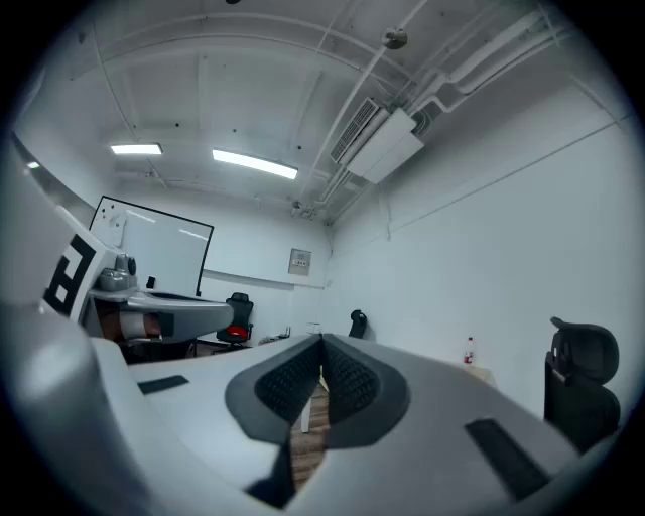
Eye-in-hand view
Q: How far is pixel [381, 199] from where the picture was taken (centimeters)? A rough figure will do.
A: 213 cm or so.
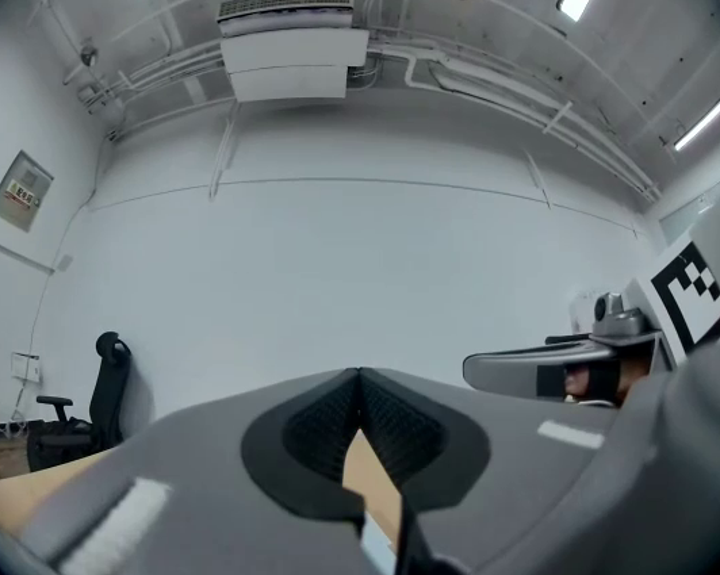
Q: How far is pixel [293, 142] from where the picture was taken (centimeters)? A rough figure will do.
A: 127 cm or so.
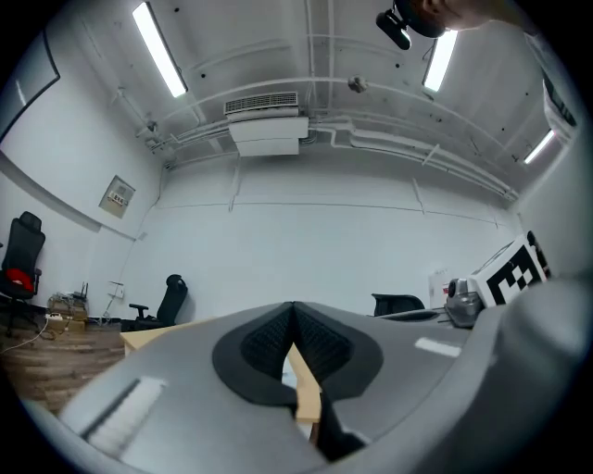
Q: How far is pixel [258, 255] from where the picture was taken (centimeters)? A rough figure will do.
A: 150 cm or so.
